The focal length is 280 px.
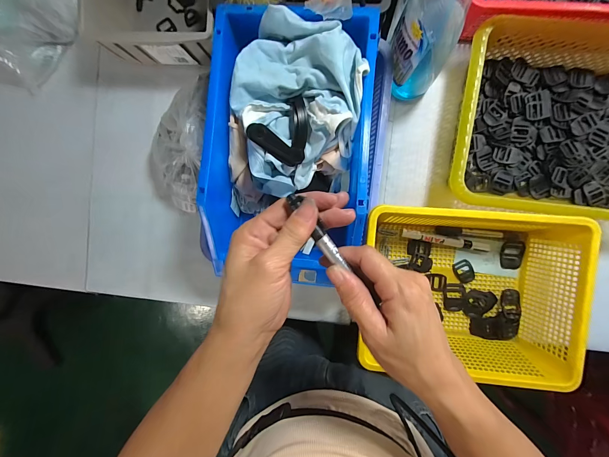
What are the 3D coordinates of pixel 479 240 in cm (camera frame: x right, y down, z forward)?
(29.3, 2.0, 47.3)

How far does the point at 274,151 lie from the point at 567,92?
47.2cm

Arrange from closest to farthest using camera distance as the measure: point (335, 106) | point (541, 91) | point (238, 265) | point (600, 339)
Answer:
point (238, 265) < point (335, 106) < point (541, 91) < point (600, 339)

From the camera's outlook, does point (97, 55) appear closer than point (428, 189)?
No

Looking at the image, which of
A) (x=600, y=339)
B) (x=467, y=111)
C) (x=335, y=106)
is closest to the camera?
(x=335, y=106)

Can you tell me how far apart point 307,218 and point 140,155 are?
46.5 cm

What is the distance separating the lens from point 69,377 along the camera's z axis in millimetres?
1506

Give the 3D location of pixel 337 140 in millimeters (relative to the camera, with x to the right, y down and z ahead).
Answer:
(44, -117, 377)

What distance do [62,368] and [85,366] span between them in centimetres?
9.6

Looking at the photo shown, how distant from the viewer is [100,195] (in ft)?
1.758

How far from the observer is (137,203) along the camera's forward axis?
54.1 centimetres

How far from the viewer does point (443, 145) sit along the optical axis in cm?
47.9

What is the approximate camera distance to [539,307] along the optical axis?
1.461 feet

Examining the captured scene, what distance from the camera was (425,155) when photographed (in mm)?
482

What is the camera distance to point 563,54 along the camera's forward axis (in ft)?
1.390

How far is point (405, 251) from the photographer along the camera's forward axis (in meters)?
0.490

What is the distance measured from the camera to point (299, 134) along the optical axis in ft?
1.180

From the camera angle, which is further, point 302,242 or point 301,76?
point 301,76

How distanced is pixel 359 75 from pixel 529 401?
4.252 ft

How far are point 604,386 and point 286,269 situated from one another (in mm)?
1246

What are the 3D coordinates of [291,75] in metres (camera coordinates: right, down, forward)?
(-0.017, -0.198, 0.367)

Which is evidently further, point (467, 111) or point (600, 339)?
point (600, 339)

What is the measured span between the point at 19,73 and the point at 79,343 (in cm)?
147.6
